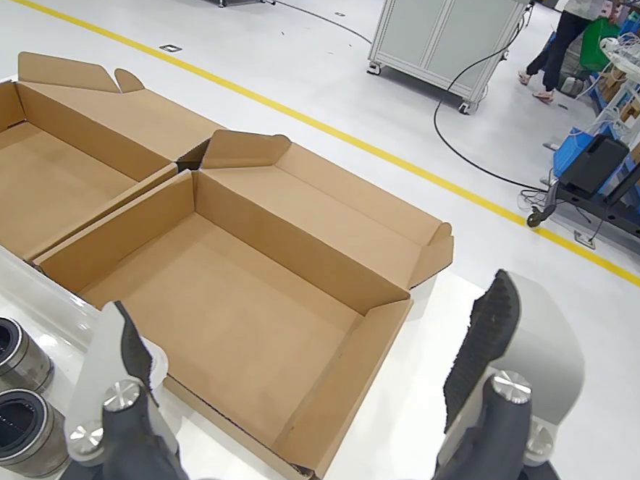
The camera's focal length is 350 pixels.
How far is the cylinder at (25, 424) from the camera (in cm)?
23.5
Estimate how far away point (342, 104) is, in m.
2.261
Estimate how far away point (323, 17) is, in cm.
365.0
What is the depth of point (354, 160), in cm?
183.0
